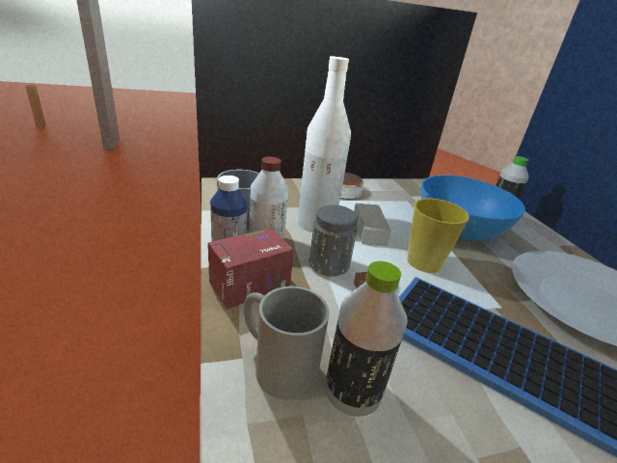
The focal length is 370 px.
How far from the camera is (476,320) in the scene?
20.43 inches

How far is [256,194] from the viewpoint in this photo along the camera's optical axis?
586 mm

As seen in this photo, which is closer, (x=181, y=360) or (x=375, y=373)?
(x=375, y=373)

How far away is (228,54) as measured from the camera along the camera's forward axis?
3.155 ft

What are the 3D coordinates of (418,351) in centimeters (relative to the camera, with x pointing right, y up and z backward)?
(14.3, -15.5, -48.2)

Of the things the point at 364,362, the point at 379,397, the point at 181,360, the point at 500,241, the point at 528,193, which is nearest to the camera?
the point at 364,362

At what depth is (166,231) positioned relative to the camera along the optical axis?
1.93 meters

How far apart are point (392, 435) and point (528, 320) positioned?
310 millimetres

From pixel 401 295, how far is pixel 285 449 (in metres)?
0.28

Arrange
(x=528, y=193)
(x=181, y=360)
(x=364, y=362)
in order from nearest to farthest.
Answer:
(x=364, y=362), (x=528, y=193), (x=181, y=360)

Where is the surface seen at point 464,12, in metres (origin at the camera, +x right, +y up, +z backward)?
(0.436, 0.614, -1.044)

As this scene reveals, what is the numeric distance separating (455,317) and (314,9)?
0.84 metres

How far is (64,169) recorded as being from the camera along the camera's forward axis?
2.42m

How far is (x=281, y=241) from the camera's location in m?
0.54

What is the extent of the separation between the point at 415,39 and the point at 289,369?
1.01 meters

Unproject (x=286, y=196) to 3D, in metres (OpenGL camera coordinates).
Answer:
(-0.035, 0.057, -0.604)

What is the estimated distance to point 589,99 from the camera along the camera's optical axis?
851 millimetres

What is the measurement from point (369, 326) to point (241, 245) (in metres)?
0.25

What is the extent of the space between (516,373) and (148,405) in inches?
41.08

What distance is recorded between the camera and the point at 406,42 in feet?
3.45

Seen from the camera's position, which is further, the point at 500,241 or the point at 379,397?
the point at 500,241

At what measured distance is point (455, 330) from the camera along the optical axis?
498 millimetres

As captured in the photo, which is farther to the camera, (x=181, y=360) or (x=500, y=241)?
(x=181, y=360)
